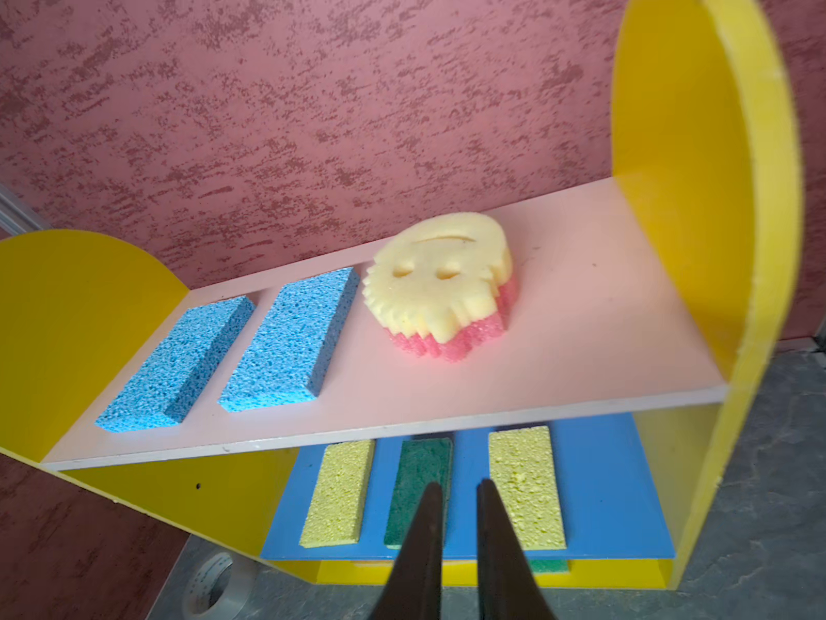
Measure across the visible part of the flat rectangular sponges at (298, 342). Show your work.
Physical span ≈ 12.3 cm
Edge pixels: (261, 408), (340, 269)
Span in pixels = √((340 − 261)² + (408 − 269)²) = 160 px
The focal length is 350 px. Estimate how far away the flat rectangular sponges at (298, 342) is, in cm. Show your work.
Depth = focal length × physical span / span in pixels = 350 × 12.3 / 160 = 26.9 cm
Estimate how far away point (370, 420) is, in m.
0.207
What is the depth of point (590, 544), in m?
0.348
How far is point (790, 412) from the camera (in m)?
0.491
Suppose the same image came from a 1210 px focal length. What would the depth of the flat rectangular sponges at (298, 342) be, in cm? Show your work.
Depth = focal length × physical span / span in pixels = 1210 × 12.3 / 160 = 93.0 cm
